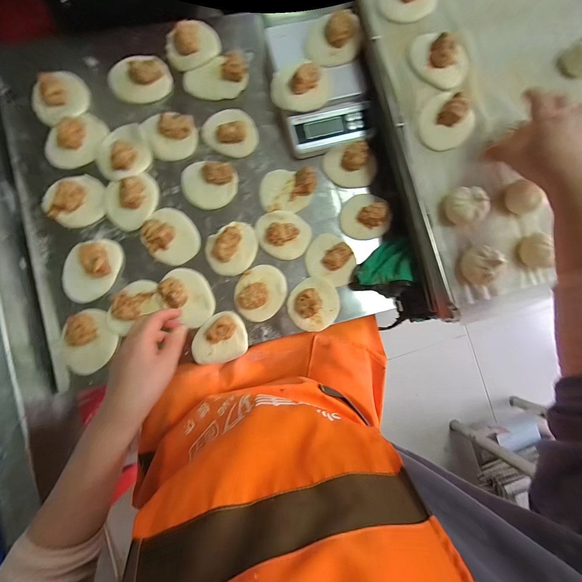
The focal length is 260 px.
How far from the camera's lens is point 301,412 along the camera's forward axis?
306mm

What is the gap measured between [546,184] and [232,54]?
515 millimetres

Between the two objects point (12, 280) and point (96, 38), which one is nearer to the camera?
point (12, 280)

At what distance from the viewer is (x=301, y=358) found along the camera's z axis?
0.491 m

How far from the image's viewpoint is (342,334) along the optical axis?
49.8 centimetres

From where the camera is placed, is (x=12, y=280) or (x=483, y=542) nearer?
(x=483, y=542)

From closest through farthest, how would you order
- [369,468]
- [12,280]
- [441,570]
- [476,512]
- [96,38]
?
1. [441,570]
2. [476,512]
3. [369,468]
4. [12,280]
5. [96,38]

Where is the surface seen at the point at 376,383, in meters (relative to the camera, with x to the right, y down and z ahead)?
(0.164, 0.177, 0.495)

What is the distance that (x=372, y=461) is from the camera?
25.6cm

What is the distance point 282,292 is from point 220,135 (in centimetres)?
29.2

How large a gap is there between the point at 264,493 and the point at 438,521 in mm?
138

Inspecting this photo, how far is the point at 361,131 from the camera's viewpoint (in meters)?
0.462

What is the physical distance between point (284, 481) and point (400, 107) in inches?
20.62

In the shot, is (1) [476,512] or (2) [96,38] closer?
(1) [476,512]

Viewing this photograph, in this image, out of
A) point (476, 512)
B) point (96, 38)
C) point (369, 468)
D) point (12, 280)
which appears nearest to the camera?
point (476, 512)

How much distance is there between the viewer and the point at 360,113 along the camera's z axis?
18.16 inches

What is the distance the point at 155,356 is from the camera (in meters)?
0.315

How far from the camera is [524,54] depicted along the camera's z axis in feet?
1.455

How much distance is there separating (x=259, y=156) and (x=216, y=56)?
0.195 meters

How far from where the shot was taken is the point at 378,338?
1.793ft

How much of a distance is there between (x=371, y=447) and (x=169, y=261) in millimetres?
397

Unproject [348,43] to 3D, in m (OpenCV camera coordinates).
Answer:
(0.098, -0.418, 0.437)

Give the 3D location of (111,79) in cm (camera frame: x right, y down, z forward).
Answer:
(-30.3, -35.6, 43.6)
